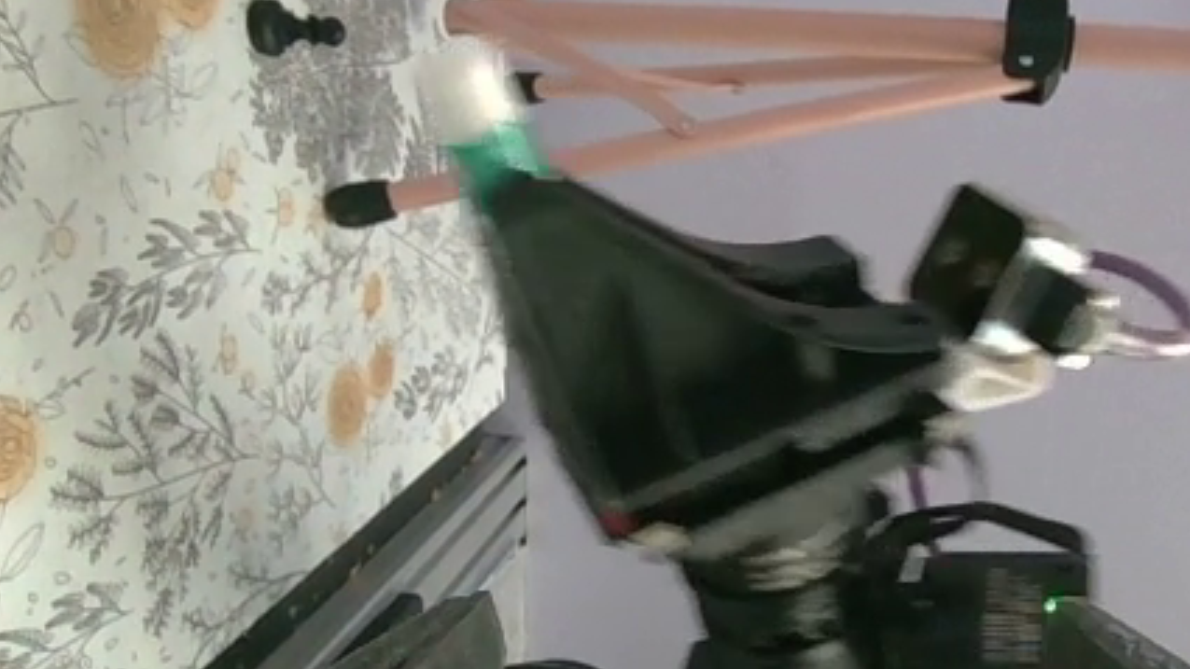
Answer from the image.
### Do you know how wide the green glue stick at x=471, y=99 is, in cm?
2 cm.

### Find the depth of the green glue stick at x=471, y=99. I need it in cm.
25 cm.

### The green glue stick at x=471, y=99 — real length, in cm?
3 cm.

